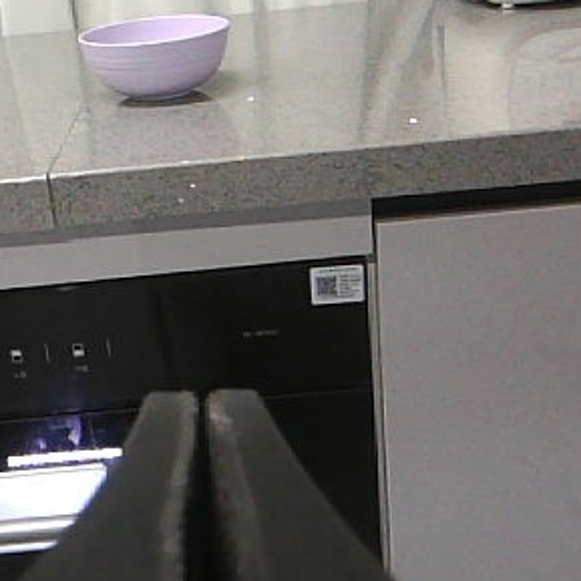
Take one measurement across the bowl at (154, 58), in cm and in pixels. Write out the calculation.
True span: about 11.6 cm
Edge pixels: (87, 64), (223, 52)
Span in the image = sqrt((223 - 87)^2 + (64 - 52)^2) = 137 px
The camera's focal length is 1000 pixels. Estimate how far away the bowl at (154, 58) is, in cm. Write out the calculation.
Depth = focal length * true span / span in the image = 1000 * 11.6 / 137 = 84.7 cm
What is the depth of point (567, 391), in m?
0.784
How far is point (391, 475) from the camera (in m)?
0.792
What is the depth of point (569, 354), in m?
0.774
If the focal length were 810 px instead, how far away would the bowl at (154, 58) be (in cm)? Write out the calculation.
Depth = focal length * true span / span in the image = 810 * 11.6 / 137 = 68.6 cm
